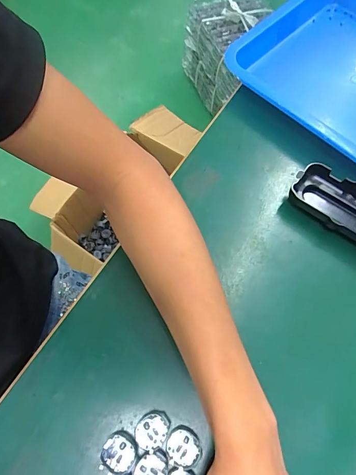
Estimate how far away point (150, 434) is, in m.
0.26
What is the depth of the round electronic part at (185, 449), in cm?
25.8
